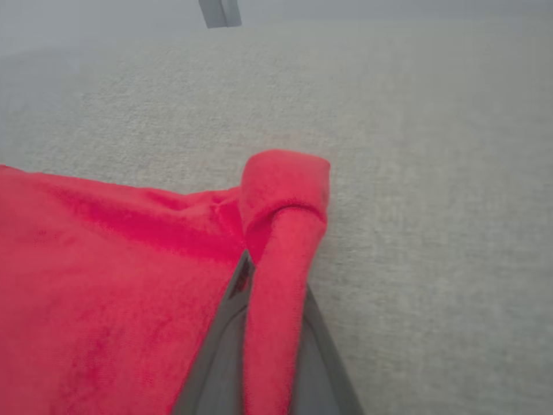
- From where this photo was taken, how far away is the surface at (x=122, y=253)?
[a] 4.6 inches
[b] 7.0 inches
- [a]
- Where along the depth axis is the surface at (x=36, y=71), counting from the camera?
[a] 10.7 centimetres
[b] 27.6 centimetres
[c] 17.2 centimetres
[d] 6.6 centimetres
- [b]
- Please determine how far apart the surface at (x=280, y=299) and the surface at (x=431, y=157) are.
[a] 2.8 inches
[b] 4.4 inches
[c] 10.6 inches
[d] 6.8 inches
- [b]
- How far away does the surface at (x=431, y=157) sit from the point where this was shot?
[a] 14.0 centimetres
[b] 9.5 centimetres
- [a]
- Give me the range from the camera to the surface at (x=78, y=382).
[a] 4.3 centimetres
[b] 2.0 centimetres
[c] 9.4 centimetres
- [c]
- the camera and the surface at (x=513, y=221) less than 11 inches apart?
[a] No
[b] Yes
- [b]
